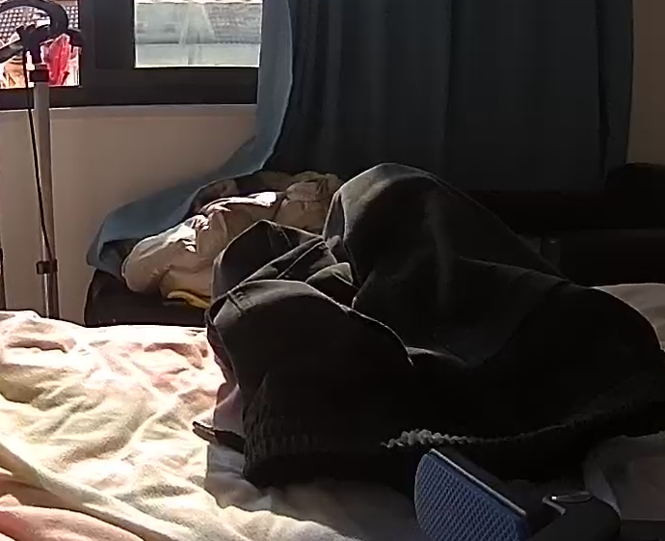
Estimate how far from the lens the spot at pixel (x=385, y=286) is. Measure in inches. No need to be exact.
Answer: The camera is 24 in from the spot at pixel (x=385, y=286).
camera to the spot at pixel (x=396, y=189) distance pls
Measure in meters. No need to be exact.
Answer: The spot at pixel (x=396, y=189) sits about 0.67 m away.
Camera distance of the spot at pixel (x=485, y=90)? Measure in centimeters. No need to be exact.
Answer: Somewhere near 199 cm.
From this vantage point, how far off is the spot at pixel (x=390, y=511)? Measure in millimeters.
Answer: I'd estimate 437 mm.
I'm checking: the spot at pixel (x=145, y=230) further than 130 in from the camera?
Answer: no
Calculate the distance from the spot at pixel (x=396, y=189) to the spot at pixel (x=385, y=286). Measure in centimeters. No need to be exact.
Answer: Approximately 11 cm.
